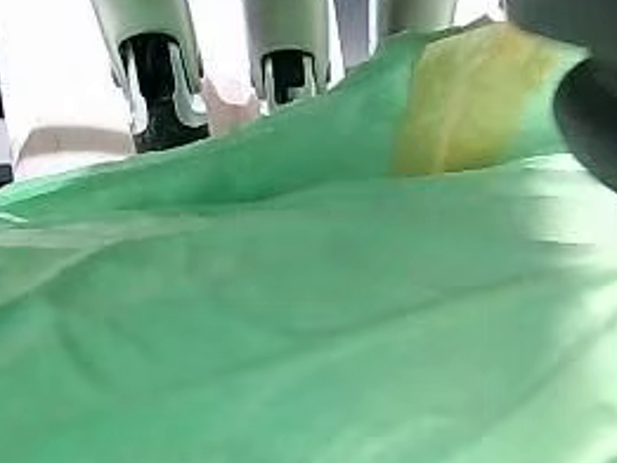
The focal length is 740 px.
Estimate the distance from the camera to the surface at (533, 388). Answer in centimetres. Round it.
Approx. 11 centimetres.

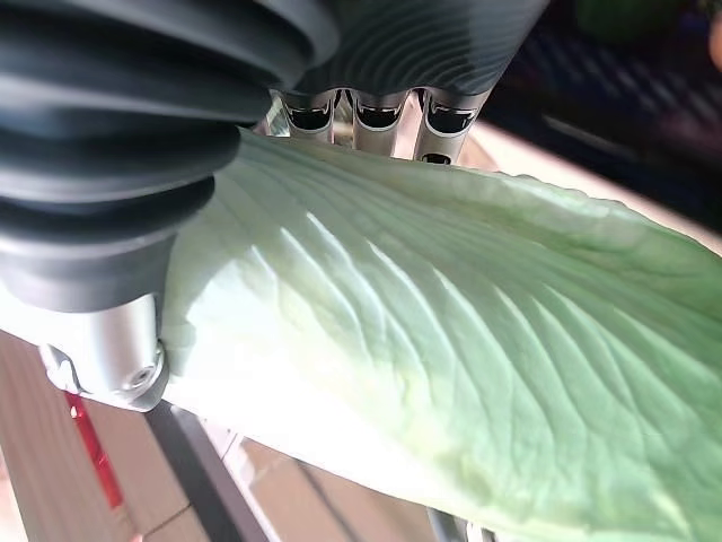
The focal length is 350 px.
Estimate the distance from the camera to the surface at (520, 369). Answer in centimetres. Round it.
Approx. 8 centimetres.

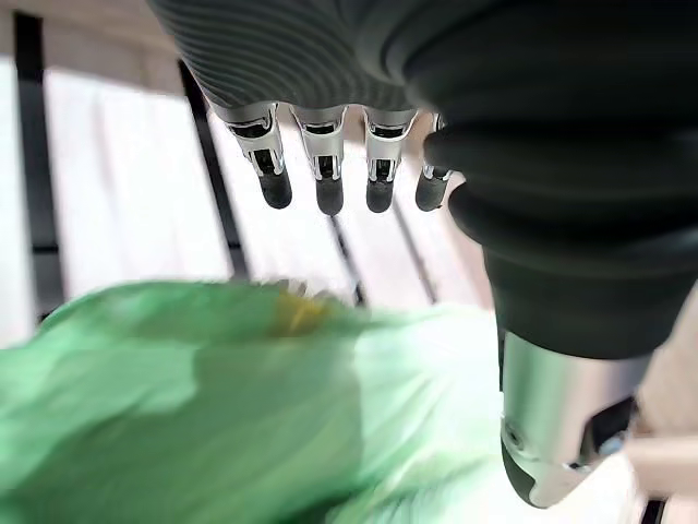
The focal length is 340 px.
Estimate the distance from the camera to the surface at (183, 393). Answer in centimetres. Round it.
Approx. 13 centimetres.

